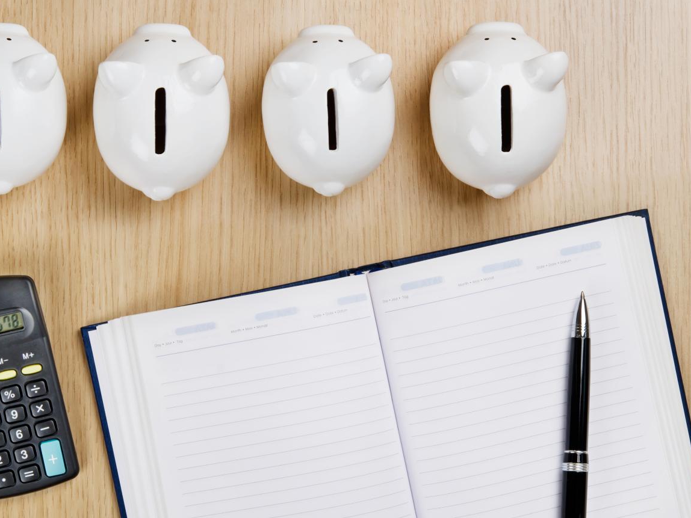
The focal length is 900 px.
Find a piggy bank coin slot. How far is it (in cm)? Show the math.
Location: (505, 118)
Edges: (505, 86), (505, 151)
Size in the image = 151 - 86 = 65 px
Physical size ≈ 3.2 cm
Distance from the camera = focal length × physical size / size in the image = 900 × 3.2 / 65 = 44.3 cm
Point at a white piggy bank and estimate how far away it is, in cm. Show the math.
Location: (498, 108)
Edges: (495, 197), (504, 21)
Size in the image = √((504 - 495)² + (197 - 21)²) = 176 px
Physical size ≈ 8.6 cm
Distance from the camera = focal length × physical size / size in the image = 900 × 8.6 / 176 = 44.0 cm
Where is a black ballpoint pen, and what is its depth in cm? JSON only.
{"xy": [576, 442], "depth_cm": 46.7}
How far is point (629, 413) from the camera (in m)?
0.48
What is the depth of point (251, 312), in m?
0.47
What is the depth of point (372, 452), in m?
0.47
